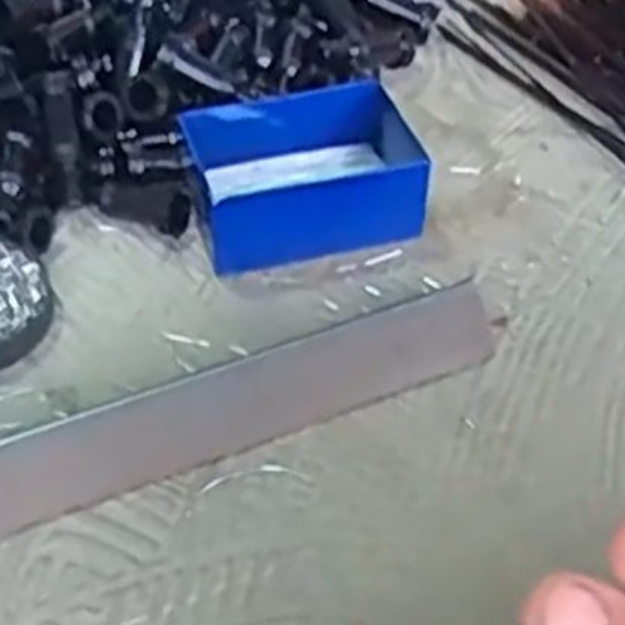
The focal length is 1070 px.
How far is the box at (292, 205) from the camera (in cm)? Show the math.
Opposite edges: (201, 198), (427, 153)
Physical size ≈ 11.5 cm
Size in the image = √((427 − 201)² + (198 − 153)²) = 230 px
Distance = focal length × physical size ÷ size in the image = 1070 × 11.5 ÷ 230 = 53.5 cm
